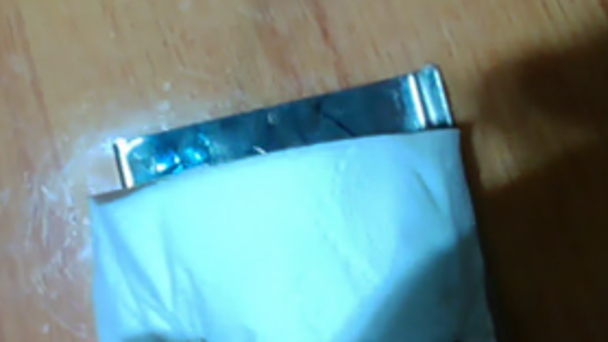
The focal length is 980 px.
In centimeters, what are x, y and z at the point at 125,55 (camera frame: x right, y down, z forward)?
(-5.7, -3.7, 31.1)

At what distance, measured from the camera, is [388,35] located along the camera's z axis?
0.31m

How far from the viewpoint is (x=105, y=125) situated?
12.22 inches

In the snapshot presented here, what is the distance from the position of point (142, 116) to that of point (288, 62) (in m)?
0.05

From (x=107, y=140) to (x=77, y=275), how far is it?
4.4 centimetres

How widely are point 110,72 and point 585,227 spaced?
0.498 ft

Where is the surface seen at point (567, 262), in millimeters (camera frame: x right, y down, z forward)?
(77, 27, 309)

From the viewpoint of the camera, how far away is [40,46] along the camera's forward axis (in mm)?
311

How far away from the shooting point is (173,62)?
311mm

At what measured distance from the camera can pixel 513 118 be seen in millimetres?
310

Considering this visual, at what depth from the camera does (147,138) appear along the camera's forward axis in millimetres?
308

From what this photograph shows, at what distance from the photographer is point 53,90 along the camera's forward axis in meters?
0.31

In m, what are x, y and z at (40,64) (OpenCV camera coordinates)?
(-0.085, -0.035, 0.311)

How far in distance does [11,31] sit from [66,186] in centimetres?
5.4

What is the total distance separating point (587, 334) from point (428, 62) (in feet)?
0.31

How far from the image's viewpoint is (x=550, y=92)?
309mm

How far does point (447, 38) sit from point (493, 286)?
3.00 inches

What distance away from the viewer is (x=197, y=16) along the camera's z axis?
12.24 inches
